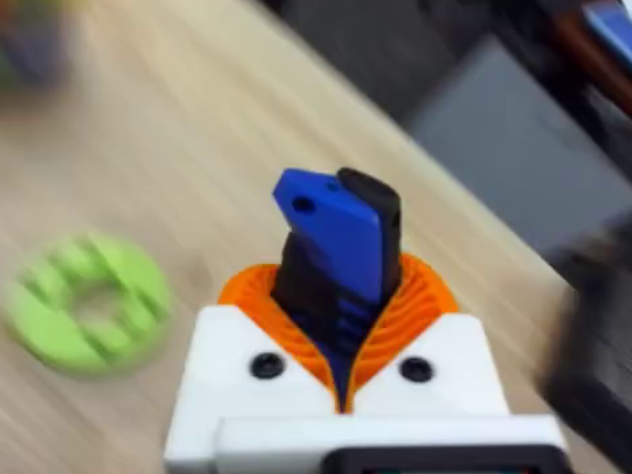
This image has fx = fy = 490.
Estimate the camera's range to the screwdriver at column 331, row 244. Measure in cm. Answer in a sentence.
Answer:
The camera is separated from the screwdriver at column 331, row 244 by 16.5 cm.
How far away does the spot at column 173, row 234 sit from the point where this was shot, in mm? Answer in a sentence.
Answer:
In this image, the depth of the spot at column 173, row 234 is roughly 374 mm.
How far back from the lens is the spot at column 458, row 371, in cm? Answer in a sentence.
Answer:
From where the picture was taken, the spot at column 458, row 371 is about 13.6 cm away.
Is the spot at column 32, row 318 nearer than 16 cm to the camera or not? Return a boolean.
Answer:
false
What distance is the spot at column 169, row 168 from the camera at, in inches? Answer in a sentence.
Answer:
The distance from the camera to the spot at column 169, row 168 is 15.8 in.
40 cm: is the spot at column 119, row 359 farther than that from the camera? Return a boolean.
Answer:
false
